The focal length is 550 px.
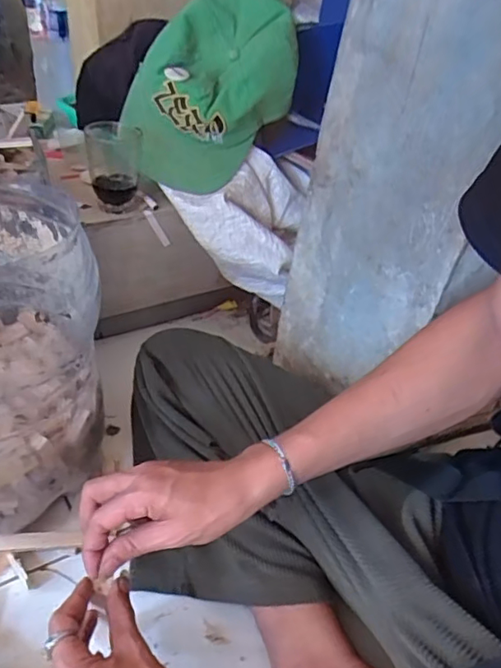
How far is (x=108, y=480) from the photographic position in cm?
42.9

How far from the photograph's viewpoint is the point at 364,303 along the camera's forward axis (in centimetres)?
62.8

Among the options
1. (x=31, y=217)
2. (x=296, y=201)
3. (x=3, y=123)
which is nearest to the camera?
(x=31, y=217)

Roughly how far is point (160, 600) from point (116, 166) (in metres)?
0.52

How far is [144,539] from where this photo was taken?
41.5cm

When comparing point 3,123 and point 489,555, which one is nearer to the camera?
point 489,555

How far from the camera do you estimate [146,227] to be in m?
0.75

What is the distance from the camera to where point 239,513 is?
0.42 meters

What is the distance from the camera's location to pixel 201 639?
0.50 m

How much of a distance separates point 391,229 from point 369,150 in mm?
80

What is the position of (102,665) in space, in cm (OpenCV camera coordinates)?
(-9.9, 22.1, 34.7)

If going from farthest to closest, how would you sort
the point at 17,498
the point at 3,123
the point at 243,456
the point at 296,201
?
the point at 296,201 > the point at 3,123 > the point at 17,498 > the point at 243,456

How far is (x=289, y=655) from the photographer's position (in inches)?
18.35

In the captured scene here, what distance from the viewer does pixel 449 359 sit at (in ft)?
1.44

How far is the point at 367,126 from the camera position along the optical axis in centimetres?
56.1

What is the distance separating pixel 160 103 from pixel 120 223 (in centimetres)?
15.8

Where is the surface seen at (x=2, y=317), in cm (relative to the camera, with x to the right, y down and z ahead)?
(-28.2, -1.7, 61.3)

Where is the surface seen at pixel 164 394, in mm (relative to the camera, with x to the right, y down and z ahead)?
(-93, 66, 588)

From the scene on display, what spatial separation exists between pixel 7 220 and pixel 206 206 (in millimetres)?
258

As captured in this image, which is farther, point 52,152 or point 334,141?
point 52,152

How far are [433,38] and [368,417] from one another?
1.060ft

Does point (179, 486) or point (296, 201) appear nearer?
point (179, 486)

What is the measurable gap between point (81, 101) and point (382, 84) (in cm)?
48.0
